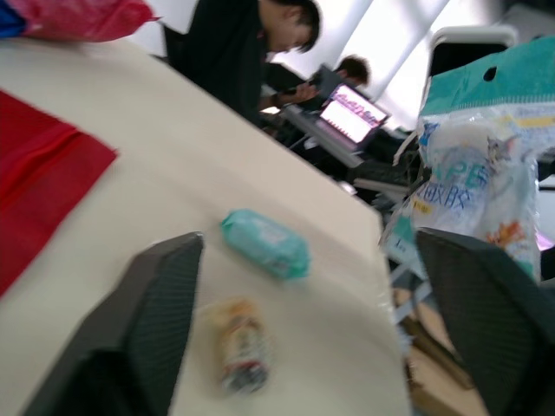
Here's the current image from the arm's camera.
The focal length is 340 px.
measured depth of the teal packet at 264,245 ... 29.7 centimetres.
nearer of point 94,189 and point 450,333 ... Point 450,333.
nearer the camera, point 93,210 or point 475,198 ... Point 475,198.
